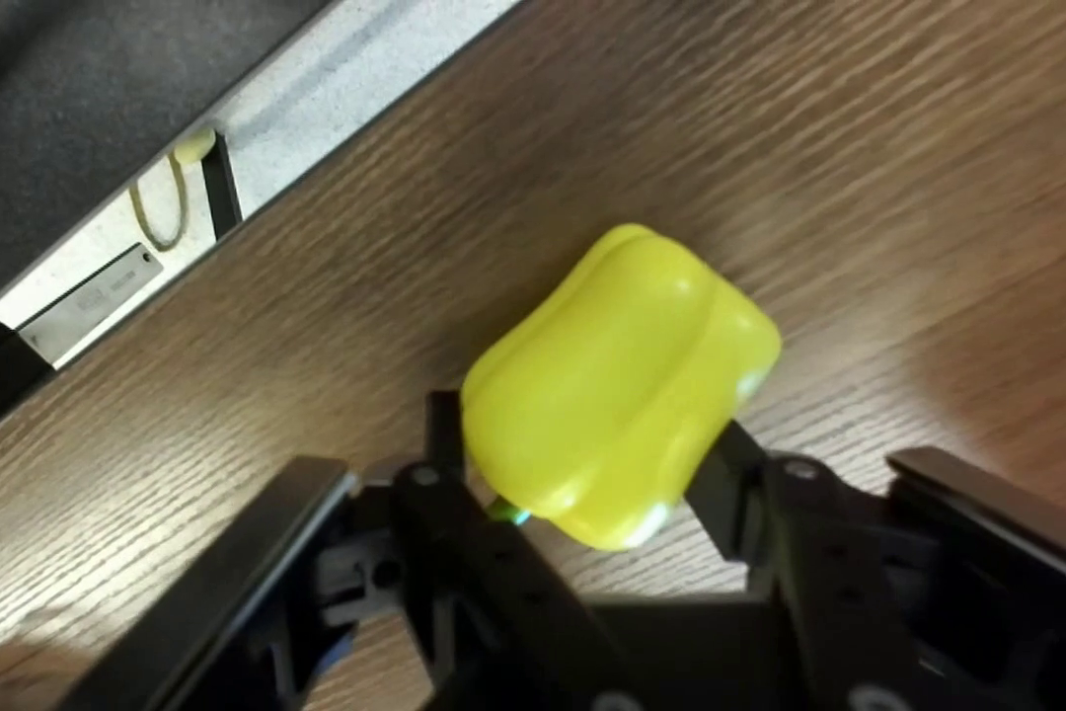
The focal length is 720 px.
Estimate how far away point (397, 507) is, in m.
0.120
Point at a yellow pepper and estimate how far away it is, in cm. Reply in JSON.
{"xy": [617, 390], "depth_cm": 14.0}
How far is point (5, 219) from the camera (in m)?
0.159
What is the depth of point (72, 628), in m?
0.222
